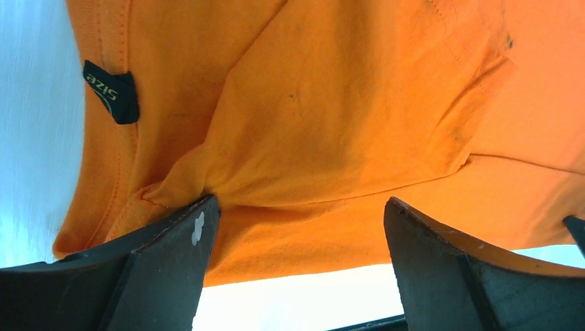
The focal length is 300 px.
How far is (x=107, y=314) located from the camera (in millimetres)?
67

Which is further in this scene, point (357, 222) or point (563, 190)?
point (563, 190)

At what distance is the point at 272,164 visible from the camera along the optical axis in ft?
0.483

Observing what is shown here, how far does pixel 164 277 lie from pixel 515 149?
0.900 ft

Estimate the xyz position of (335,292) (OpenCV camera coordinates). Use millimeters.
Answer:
(32, 106, 247)

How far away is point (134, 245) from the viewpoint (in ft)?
0.282

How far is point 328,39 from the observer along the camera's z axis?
0.446 ft

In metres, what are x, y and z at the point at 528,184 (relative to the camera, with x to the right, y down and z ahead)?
(0.221, 0.018, 0.281)

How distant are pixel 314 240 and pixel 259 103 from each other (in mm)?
100

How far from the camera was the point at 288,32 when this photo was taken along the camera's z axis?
12.7 centimetres

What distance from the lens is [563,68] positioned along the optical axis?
8.68 inches

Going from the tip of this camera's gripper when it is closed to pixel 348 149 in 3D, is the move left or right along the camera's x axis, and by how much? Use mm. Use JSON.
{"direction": "right", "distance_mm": 28}

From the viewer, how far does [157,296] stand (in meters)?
0.089

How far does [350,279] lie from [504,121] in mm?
172

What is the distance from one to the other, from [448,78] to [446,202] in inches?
4.28

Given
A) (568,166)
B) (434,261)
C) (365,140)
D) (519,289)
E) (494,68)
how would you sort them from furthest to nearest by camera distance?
(568,166)
(494,68)
(365,140)
(434,261)
(519,289)

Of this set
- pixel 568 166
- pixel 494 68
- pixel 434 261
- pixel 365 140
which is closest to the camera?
pixel 434 261

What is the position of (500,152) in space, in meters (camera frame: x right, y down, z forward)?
(0.164, -0.010, 0.238)

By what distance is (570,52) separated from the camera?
21.4 centimetres

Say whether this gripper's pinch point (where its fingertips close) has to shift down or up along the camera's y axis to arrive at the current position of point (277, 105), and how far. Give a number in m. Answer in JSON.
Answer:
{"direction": "up", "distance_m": 0.047}

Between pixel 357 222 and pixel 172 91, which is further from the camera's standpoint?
pixel 357 222

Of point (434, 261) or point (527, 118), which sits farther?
point (527, 118)

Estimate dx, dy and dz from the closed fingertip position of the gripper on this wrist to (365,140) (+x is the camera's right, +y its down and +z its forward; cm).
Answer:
(3.8, -3.3, 1.5)

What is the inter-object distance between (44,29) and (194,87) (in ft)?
0.163

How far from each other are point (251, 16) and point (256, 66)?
0.064 ft

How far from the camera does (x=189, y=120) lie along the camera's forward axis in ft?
0.423

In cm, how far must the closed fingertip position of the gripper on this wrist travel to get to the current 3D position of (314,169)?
2.1
